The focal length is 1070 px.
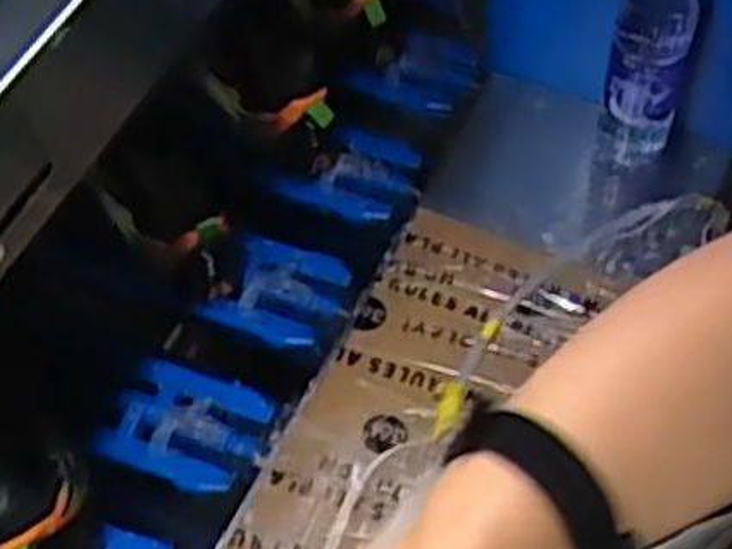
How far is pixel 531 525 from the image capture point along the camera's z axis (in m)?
0.337

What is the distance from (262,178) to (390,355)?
0.881 ft

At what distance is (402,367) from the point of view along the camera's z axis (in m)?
0.873

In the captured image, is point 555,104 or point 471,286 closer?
point 471,286

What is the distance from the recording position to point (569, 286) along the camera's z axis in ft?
2.983

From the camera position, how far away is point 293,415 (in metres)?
0.864

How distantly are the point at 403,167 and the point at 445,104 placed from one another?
0.115 metres

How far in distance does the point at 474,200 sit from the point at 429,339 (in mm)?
250

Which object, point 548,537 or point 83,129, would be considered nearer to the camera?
point 548,537

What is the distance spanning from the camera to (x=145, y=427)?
921mm

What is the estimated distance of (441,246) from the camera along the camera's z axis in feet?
3.099

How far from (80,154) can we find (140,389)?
9.29 inches

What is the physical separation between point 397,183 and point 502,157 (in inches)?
4.23

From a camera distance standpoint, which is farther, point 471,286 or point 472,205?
point 472,205

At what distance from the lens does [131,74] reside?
102.4 cm

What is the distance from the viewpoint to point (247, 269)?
997 mm

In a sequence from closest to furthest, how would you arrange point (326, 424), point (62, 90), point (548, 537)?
point (548, 537)
point (326, 424)
point (62, 90)

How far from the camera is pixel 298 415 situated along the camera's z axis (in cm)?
86.0

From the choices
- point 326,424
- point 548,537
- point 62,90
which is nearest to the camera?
point 548,537

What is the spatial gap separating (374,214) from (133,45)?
0.856 feet

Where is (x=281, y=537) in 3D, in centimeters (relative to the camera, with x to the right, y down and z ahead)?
(-6.1, 19.3, 78.8)

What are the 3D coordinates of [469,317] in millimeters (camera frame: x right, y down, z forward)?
(87, 36, 894)

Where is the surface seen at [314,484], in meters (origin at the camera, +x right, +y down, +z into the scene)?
(-0.038, 0.159, 0.810)
